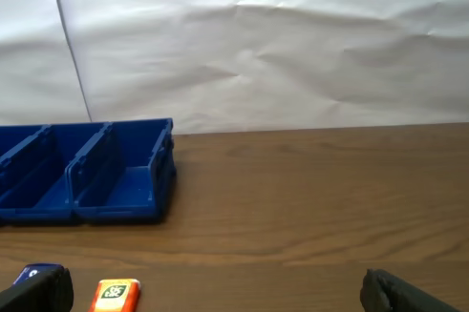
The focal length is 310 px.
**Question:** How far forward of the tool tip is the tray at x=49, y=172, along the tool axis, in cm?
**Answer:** 33.3 cm

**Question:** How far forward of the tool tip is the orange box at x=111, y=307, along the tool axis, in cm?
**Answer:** 10.5 cm

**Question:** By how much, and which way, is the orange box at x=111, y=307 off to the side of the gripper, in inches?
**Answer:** 3.7 in to the left

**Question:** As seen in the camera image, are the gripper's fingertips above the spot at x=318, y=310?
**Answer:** yes

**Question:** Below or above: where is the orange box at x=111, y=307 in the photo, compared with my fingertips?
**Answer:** below

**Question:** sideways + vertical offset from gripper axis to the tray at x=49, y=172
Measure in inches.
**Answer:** 10.3 in to the left, 5.6 in down

